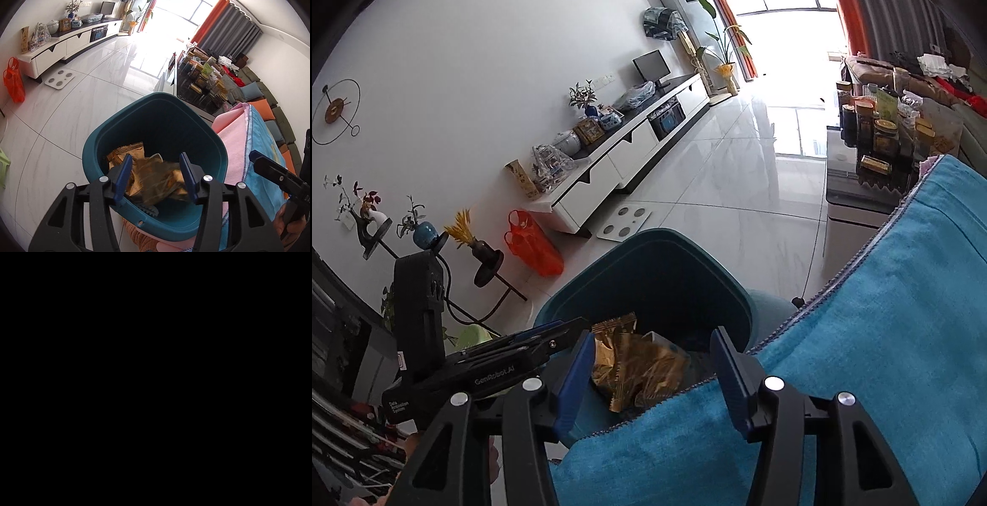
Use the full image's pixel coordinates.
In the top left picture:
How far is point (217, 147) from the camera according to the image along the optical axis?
0.20 m

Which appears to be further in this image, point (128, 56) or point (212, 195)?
point (128, 56)

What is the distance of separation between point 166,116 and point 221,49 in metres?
3.67

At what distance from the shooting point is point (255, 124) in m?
0.23

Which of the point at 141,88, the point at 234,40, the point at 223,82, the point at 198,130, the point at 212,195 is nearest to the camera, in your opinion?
the point at 212,195

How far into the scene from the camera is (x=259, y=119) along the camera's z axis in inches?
11.29

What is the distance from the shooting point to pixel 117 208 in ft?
0.28

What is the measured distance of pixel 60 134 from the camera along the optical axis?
62.5cm

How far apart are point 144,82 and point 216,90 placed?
32.61 inches

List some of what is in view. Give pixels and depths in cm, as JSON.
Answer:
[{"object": "teal bin", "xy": [152, 108], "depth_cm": 20.7}]

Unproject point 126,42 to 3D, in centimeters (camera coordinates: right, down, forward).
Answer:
(-58.8, -160.8, 186.3)

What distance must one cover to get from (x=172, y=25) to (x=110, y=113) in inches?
127.56

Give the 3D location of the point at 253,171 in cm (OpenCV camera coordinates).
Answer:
(15.1, 7.2, 13.0)

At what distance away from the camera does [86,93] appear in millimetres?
900

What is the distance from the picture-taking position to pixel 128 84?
1.20m

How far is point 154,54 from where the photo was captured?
6.471 feet

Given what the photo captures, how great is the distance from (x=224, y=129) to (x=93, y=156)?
0.41 meters

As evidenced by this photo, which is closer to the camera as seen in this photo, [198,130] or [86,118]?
[198,130]
